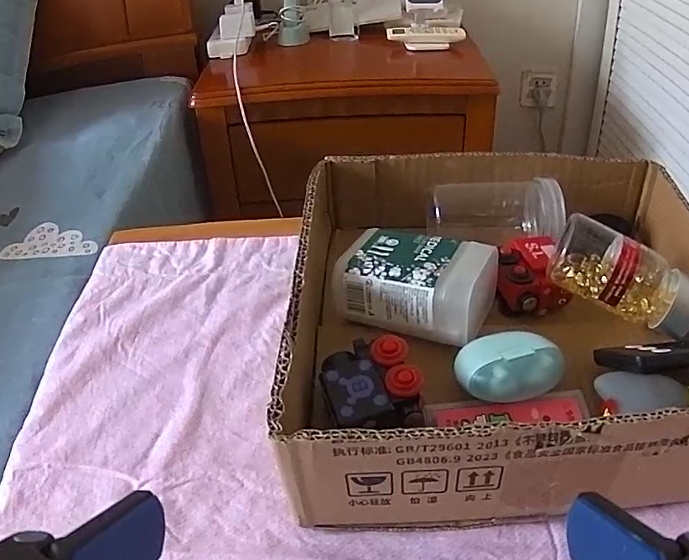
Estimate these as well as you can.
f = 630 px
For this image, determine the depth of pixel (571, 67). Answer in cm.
The depth is 129.3 cm.
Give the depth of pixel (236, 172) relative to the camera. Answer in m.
Close to 1.007 m.
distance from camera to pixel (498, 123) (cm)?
139.1 cm from the camera.
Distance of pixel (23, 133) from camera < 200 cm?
Yes
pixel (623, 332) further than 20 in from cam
No
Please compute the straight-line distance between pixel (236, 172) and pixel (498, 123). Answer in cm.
I get 67.9 cm.
